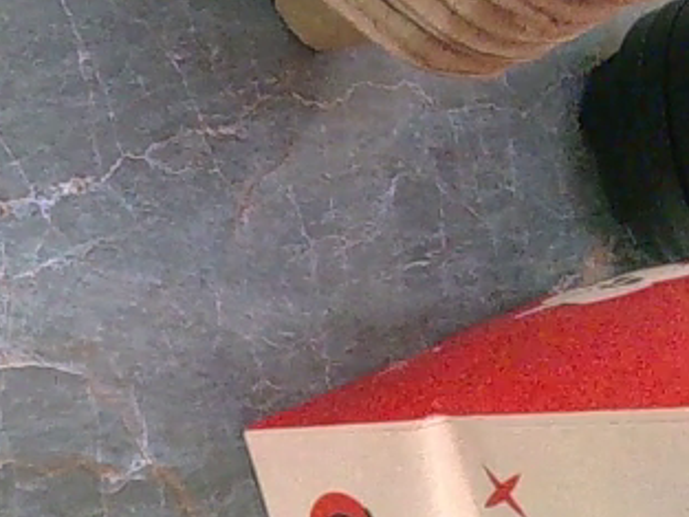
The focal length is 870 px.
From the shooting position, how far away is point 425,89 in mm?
227

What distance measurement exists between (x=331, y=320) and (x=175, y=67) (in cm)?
6.5

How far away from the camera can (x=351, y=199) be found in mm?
204

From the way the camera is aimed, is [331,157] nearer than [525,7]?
No

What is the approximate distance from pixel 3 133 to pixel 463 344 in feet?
0.350

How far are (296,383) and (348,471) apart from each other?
0.142 feet

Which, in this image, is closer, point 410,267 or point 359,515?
point 359,515

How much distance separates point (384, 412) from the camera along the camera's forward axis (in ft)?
0.467

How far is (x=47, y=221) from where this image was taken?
0.154m

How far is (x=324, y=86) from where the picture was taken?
205 mm

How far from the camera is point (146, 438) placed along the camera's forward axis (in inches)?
6.31

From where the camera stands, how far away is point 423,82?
8.95 inches

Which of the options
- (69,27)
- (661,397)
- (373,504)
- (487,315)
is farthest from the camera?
(487,315)

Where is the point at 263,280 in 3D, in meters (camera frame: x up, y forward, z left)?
(-0.005, 0.184, 0.017)

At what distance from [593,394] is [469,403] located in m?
0.020

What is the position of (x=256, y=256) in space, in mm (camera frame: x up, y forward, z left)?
(0, 184, 19)

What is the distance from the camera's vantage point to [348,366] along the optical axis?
195 mm

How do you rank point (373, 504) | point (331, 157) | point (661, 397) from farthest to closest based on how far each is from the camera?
point (331, 157), point (373, 504), point (661, 397)

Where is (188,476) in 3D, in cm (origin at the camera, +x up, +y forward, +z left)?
(-4.2, 16.5, 3.0)

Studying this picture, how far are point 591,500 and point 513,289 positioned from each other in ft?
0.406

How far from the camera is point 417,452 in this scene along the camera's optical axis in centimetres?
13.1

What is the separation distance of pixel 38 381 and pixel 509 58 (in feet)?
0.342

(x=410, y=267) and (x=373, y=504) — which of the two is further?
(x=410, y=267)
